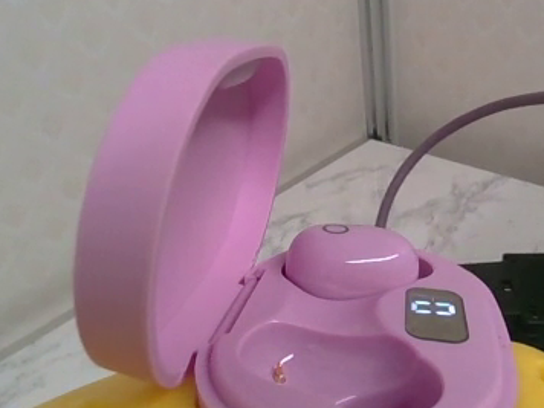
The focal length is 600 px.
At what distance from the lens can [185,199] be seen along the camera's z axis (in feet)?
0.273

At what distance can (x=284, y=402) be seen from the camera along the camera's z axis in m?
0.067

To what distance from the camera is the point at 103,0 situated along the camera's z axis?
61.4cm

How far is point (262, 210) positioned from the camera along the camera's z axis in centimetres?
10.7

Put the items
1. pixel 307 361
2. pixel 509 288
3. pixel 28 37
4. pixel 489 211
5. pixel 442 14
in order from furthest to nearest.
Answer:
pixel 442 14, pixel 489 211, pixel 28 37, pixel 509 288, pixel 307 361

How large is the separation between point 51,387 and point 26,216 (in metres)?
0.169

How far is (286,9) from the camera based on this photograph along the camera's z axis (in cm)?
79.5

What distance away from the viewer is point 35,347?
63.0cm

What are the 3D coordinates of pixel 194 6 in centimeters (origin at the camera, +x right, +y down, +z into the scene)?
(-8.6, -22.3, 69.2)

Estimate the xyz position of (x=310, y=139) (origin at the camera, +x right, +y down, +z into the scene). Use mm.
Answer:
(61, -98, 912)

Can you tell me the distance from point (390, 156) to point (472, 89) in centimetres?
15.7

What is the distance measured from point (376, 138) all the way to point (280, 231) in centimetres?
33.5

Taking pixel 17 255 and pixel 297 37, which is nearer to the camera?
pixel 17 255

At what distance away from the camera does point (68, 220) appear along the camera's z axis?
0.663m

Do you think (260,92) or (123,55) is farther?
(123,55)

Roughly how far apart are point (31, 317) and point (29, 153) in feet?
0.571

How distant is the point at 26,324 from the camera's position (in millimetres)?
655

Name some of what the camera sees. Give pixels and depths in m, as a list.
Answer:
- open pink charging case (370, 399): 0.072 m
